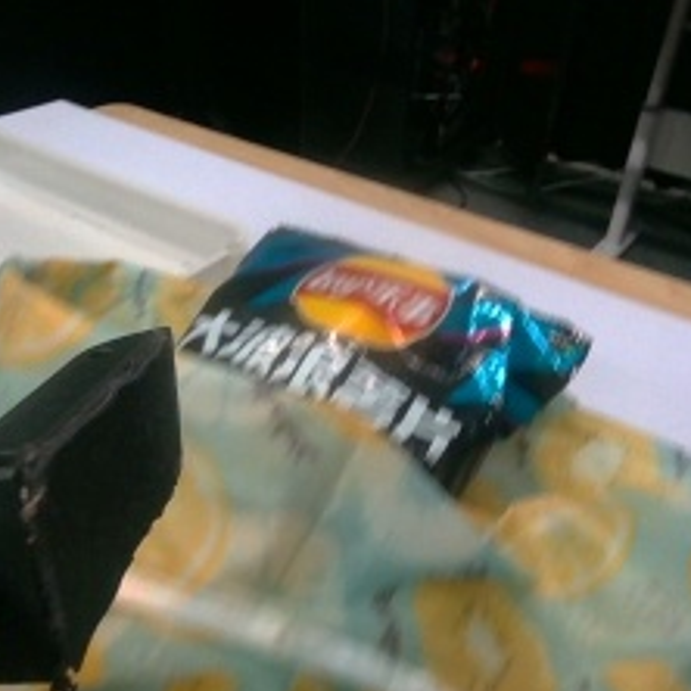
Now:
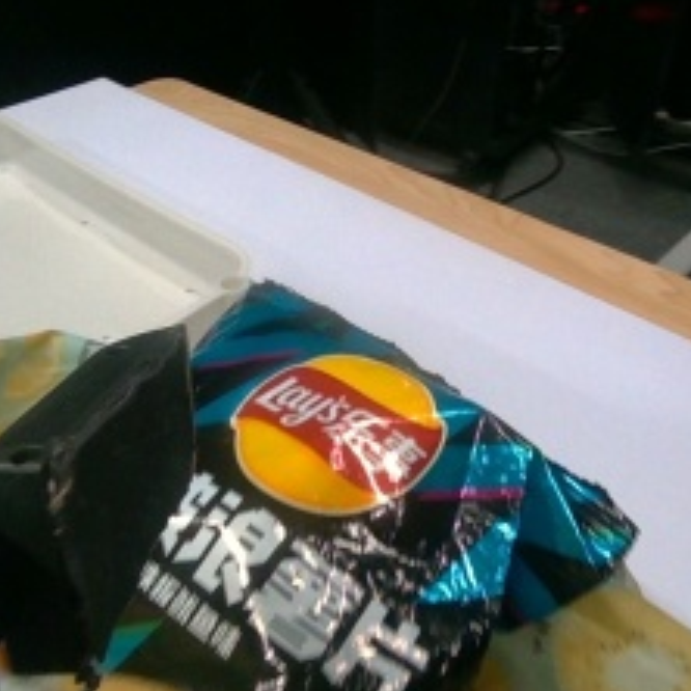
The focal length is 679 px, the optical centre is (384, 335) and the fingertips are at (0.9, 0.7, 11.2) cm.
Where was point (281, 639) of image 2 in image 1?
[360, 418]
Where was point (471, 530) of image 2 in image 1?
[477, 354]
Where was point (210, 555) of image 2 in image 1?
[299, 370]
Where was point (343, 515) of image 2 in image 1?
[389, 345]
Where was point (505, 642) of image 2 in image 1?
[499, 452]
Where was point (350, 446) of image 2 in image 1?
[385, 306]
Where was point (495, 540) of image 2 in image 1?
[494, 361]
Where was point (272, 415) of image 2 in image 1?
[323, 291]
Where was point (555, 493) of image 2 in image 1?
[533, 328]
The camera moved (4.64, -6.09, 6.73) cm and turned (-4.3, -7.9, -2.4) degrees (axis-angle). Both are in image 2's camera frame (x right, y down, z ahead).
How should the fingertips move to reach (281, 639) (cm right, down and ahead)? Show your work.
In image 1: (360, 418)
Lens distortion: small
Corrected for the turn = (360, 418) rotated by (4.3, 7.9, 2.4) degrees = (451, 368)
Shift in y = 368 − 639 = -271 px
Pixels from centre = 368 − 335 = 33 px
Depth = (focal length × move down − pixels from centre × move ahead) / shift = (679 × (-6.09) − 33 × 6.73) / (-271) = (-4135.11 − 222.09) / (-271) = -4357.2 / (-271) = 16.1 cm
Right of the camera = (x − centre x) × depth / focal length = (281 − 384) × 16.1 / 679 = -2.4 cm
Down from the camera = (y − centre y) × depth / focal length = (639 − 335) × 16.1 / 679 = 7.2 cm
Offset = (right, down, depth) − fingertips = (-2.4, 7.2, 16.1) − (0.9, 0.7, 11.2) = (-3.3, 6.5, 4.9) cm
Between the fingers? no
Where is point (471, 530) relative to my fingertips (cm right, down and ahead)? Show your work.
In image 1: (477, 354)
Lens distortion: small
Corrected for the turn = (477, 354) rotated by (4.3, 7.9, 2.4) degrees = (575, 309)
Shift in y = 309 − 530 = -221 px
Pixels from centre = 309 − 335 = -26 px
Depth = (focal length × move down − pixels from centre × move ahead) / shift = (679 × (-6.09) − (-26) × 6.73) / (-221) = (-4135.11 − (-174.98)) / (-221) = -3960.13 / (-221) = 17.9 cm
Right of the camera = (x − centre x) × depth / focal length = (471 − 384) × 17.9 / 679 = 2.3 cm
Down from the camera = (y − centre y) × depth / focal length = (530 − 335) × 17.9 / 679 = 5.1 cm
Offset = (right, down, depth) − fingertips = (2.3, 5.1, 17.9) − (0.9, 0.7, 11.2) = (1.4, 4.4, 6.7) cm
Between the fingers? no
